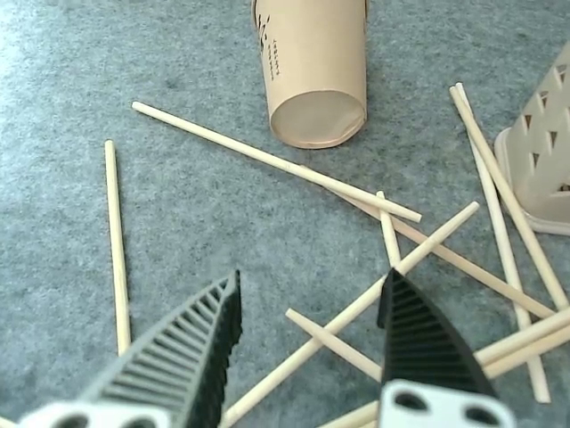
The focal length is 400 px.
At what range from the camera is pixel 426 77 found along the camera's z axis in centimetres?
22.8

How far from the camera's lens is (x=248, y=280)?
0.18 m

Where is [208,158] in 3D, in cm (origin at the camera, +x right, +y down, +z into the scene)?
(-3.4, -2.7, 20.3)

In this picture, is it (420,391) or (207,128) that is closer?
(420,391)

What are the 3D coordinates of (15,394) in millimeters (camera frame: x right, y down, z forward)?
(-104, 72, 160)

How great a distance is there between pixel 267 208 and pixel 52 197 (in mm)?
103

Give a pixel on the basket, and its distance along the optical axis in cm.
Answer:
[543,152], 17.5 cm

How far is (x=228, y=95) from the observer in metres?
0.22

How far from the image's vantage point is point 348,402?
16.6cm

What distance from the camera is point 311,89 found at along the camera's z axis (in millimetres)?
174

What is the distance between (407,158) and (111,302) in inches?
6.18

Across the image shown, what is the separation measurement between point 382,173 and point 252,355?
0.11 m

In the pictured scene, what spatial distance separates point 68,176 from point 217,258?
8.6cm

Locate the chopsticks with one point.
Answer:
(356, 312)

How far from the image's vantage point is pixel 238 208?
196 millimetres

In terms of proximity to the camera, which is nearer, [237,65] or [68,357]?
[68,357]

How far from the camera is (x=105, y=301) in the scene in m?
0.17

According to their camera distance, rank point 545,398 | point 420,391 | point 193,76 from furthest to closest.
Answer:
point 193,76 > point 545,398 > point 420,391

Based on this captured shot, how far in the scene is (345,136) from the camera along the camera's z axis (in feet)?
0.67
